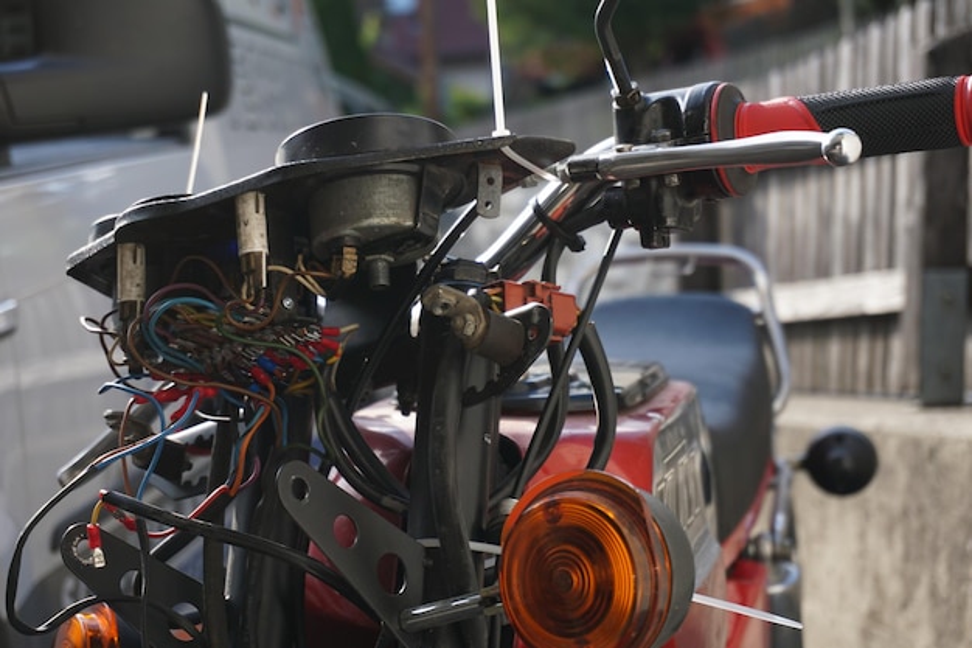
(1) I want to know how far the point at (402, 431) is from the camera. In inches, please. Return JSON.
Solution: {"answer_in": 41.2}
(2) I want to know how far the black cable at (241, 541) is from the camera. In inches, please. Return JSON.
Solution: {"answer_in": 35.1}
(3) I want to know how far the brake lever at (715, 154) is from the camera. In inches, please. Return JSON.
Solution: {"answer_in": 33.8}
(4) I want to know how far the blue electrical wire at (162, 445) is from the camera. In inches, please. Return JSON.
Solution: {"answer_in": 38.1}
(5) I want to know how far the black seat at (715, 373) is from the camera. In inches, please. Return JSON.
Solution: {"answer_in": 58.2}
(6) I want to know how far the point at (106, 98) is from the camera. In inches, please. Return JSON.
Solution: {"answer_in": 57.6}
